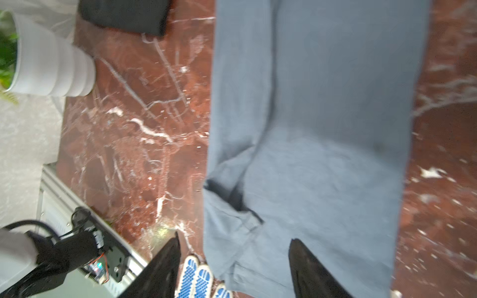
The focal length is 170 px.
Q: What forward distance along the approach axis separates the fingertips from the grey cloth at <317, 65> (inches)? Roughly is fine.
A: Approx. 6 inches.
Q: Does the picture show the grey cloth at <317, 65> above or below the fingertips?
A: Above.
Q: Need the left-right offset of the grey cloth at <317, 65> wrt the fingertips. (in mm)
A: 102 millimeters to the right.
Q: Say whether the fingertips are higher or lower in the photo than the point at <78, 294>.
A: Higher.
